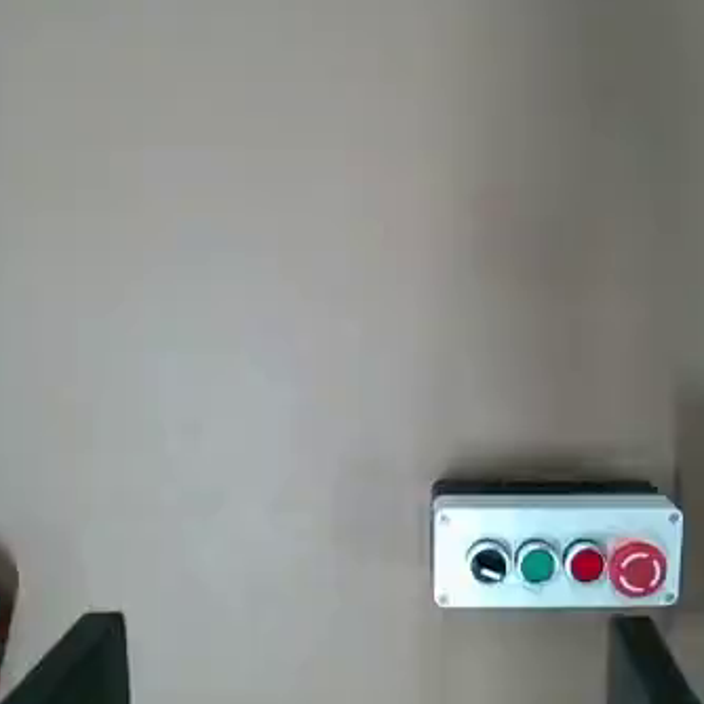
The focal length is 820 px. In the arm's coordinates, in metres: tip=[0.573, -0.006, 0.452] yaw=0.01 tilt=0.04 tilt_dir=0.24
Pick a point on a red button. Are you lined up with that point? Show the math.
Red button: pixel (635, 563)
Going straight down, the gripper lands at: (393, 359)
Error right in the picture ≈ 0.162 m
Error up in the picture ≈ -0.130 m
Picture right, in the arm's axes = (cos(yaw), sin(yaw)) = (cos(0.01), sin(0.01)) = (1.000, 0.010)
Picture up, in the arm's axes = (-sin(yaw), cos(yaw)) = (-0.010, 1.000)
Move = error right × picture right + error up × picture up = 0.162 × (1.000, 0.010) + (-0.130) × (-0.010, 1.000) = (0.163, -0.128) m
Goal = tip + move = (0.573, -0.006) + (0.163, -0.128) = (0.736, -0.134) m
Distance to move = √(0.163² + (-0.128)²) = 0.207 m
Lined up (within 0.02 m)? 0.207 ≥ 0.02, so no
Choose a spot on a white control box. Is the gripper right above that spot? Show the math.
White control box: pixel (509, 551)
Going straight down, the gripper lands at: (393, 359)
Error right in the picture ≈ 0.079 m
Error up in the picture ≈ -0.124 m
Picture right, in the arm's axes = (cos(yaw), sin(yaw)) = (cos(0.01), sin(0.01)) = (1.000, 0.010)
Picture up, in the arm's axes = (-sin(yaw), cos(yaw)) = (-0.010, 1.000)
Move = error right × picture right + error up × picture up = 0.079 × (1.000, 0.010) + (-0.124) × (-0.010, 1.000) = (0.080, -0.123) m
Goal = tip + move = (0.573, -0.006) + (0.080, -0.123) = (0.653, -0.129) m
Distance to move = √(0.080² + (-0.123)²) = 0.147 m
Lined up (within 0.02 m)? 0.147 ≥ 0.02, so no
